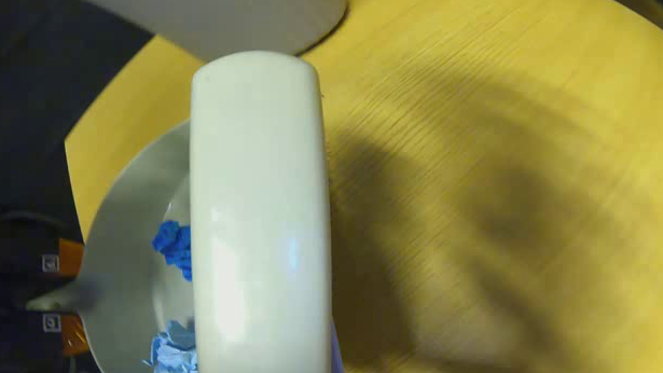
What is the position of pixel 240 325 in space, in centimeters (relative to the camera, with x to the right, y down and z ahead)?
(-2.2, 3.9, 7.7)

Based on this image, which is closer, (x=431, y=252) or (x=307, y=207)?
(x=307, y=207)

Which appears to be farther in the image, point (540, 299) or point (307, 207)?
point (540, 299)

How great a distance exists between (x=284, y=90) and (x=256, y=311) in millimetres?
69

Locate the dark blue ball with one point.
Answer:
[173,246]

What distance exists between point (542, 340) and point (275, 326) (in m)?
0.147

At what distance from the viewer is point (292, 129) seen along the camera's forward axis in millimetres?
93

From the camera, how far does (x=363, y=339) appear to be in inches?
6.89

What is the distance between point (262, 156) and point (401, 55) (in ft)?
0.647

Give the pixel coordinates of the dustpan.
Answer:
(123, 286)

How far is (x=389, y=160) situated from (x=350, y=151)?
0.090ft

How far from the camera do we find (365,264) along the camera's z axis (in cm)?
19.3

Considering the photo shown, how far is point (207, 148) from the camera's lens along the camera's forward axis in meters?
0.089

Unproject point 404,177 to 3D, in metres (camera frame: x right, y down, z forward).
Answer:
(0.044, -0.008, 0.205)

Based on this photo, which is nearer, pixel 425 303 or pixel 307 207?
pixel 307 207

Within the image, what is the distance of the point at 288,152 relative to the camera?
0.297 ft

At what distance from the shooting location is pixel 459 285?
0.169 m

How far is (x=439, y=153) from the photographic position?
203 mm

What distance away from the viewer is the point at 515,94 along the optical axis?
197 millimetres

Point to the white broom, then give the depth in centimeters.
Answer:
(260, 254), 8.2 centimeters
